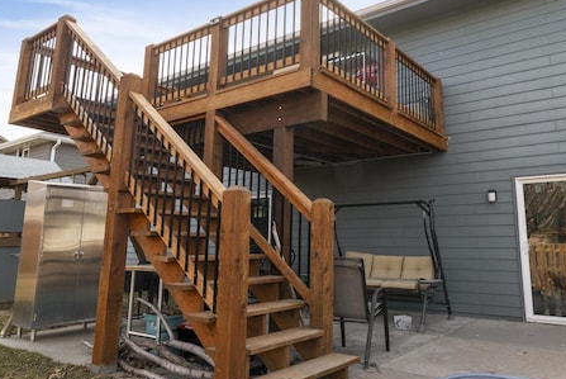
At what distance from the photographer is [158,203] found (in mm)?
3670

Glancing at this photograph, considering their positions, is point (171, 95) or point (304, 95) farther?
point (171, 95)

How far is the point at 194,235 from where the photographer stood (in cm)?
365

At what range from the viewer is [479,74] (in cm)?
577

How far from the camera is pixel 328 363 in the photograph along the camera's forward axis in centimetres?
302

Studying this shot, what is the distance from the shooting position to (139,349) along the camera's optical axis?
3.86 meters

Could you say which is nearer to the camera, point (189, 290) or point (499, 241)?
point (189, 290)

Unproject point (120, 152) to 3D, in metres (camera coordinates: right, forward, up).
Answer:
(-1.43, 3.82, 0.34)

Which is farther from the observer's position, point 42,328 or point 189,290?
point 42,328

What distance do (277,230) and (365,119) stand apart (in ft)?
5.30

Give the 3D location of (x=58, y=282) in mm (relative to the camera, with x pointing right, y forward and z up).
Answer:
(-2697, 5405, -1105)

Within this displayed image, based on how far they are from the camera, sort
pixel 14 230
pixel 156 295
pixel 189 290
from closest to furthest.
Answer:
pixel 189 290
pixel 156 295
pixel 14 230

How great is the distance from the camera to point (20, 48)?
602 cm

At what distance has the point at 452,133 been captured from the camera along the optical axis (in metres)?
5.95

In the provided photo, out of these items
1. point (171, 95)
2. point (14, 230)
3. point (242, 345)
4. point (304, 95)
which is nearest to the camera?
point (242, 345)

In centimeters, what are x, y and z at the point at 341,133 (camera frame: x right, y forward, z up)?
(74, 505, 70)

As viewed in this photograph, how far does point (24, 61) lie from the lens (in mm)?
5973

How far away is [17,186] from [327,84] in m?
7.20

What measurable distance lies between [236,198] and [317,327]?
4.41 ft

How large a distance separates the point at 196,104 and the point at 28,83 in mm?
2806

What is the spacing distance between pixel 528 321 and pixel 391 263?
1892 mm

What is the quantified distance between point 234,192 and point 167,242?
3.03 feet

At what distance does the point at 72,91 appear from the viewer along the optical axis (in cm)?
513
